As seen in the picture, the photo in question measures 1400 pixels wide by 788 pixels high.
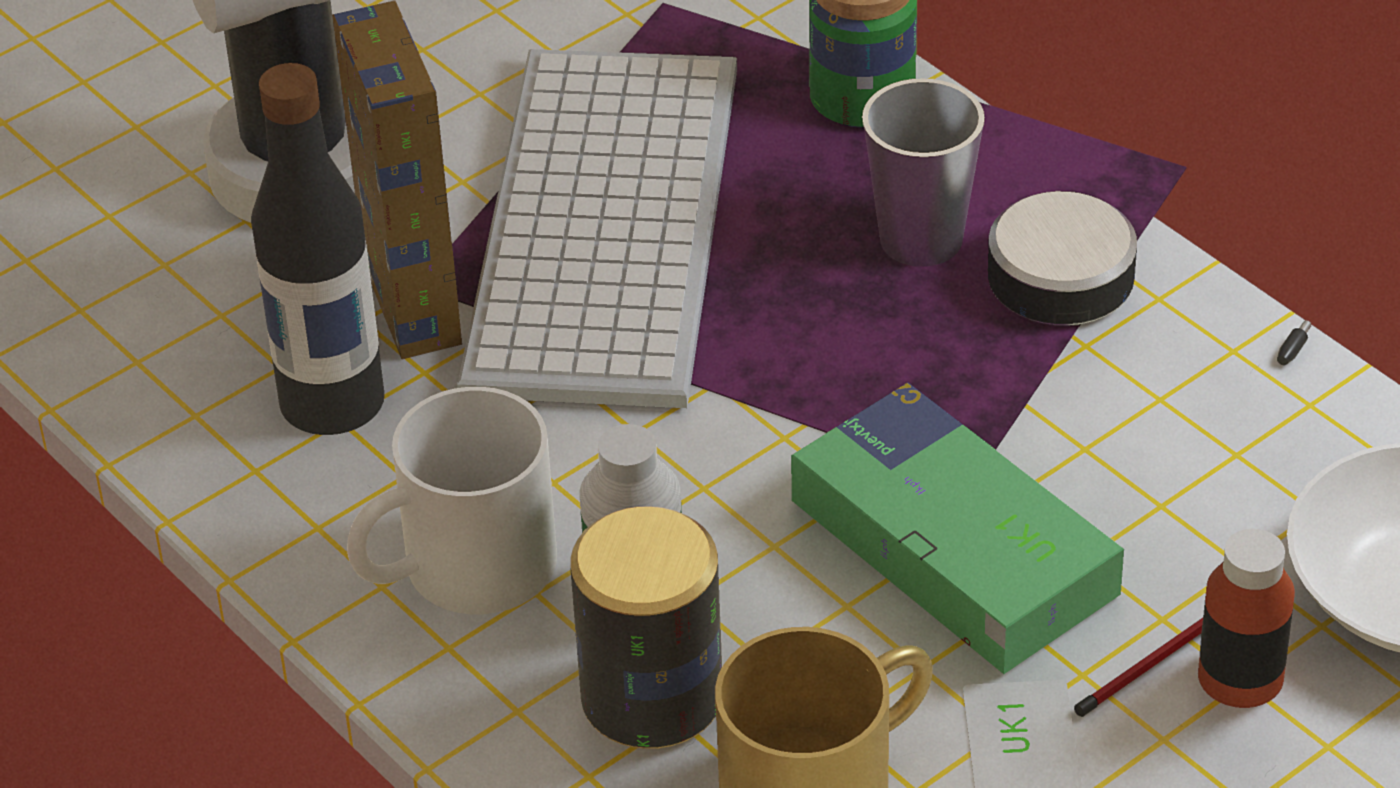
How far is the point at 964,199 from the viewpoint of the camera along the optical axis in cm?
209.6

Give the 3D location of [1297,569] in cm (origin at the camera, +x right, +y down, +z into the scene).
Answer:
(31.1, 9.1, 189.3)

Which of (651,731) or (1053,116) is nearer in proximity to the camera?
(651,731)

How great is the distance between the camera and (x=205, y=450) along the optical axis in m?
2.033

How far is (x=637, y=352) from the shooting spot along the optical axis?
205.4 centimetres

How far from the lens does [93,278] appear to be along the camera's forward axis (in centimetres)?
214.0

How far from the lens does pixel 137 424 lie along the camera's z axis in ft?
6.725

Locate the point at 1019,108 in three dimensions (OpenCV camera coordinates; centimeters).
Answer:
(31.6, -28.2, 359.1)

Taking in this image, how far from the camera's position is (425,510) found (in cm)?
189.2

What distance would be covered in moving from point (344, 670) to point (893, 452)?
317 millimetres

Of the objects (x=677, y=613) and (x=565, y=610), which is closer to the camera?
(x=677, y=613)

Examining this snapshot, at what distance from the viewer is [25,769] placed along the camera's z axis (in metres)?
3.015

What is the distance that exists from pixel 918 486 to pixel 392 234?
32.7 centimetres

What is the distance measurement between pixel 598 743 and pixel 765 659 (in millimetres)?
107

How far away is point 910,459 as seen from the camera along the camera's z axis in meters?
1.957

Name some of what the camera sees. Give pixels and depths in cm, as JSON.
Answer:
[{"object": "plug", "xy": [1293, 343], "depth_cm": 205.5}, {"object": "bottle", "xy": [313, 267], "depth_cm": 195.2}]

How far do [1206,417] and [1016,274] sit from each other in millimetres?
137

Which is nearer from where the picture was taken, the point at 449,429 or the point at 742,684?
the point at 742,684
